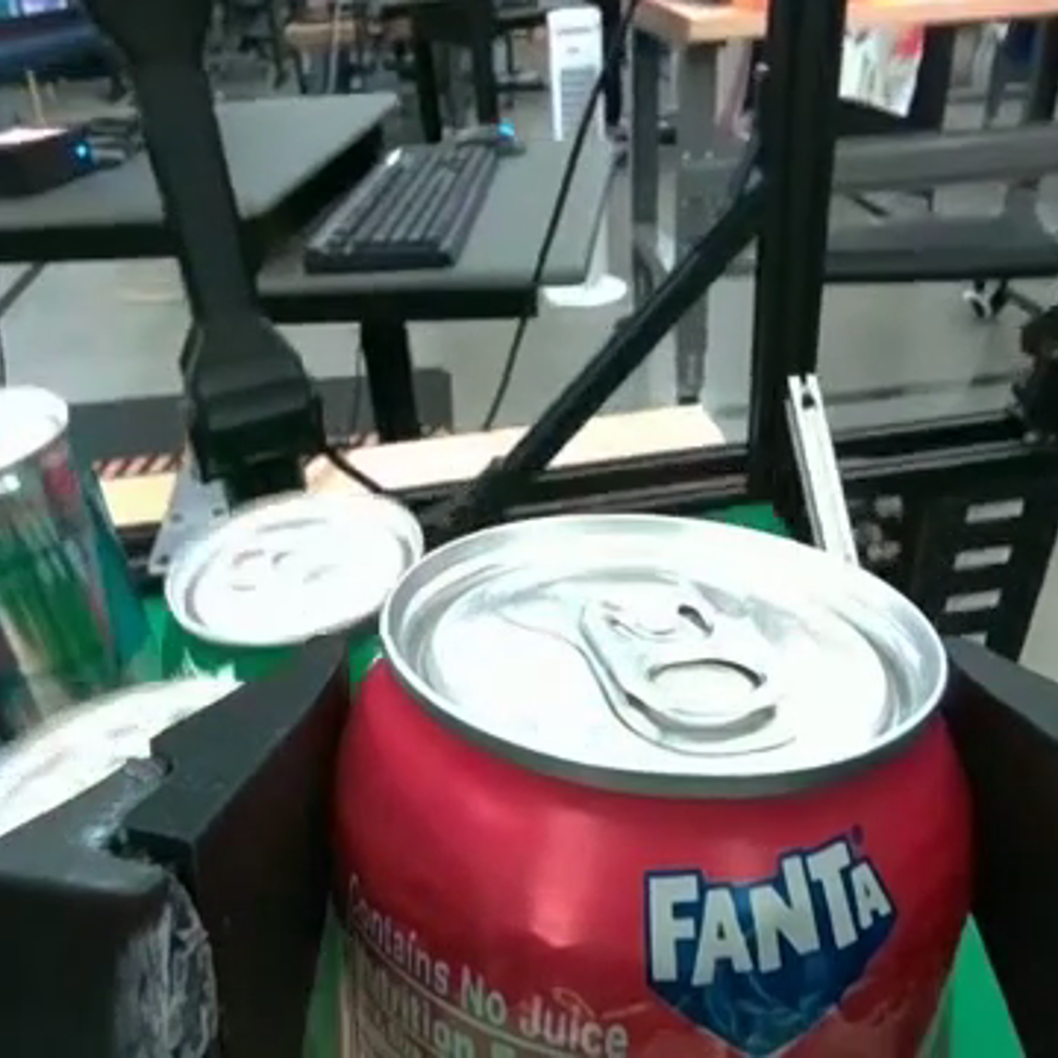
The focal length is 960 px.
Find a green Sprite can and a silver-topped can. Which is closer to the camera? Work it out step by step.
Green Sprite can: at (280, 583), depth: about 19.7 cm
Silver-topped can: at (51, 765), depth: about 15.4 cm
Depths: 15.4 < 19.7
Closer to the camera: silver-topped can
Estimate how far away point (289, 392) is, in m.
0.61
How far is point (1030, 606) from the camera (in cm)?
79.0
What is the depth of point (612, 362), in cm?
63.1
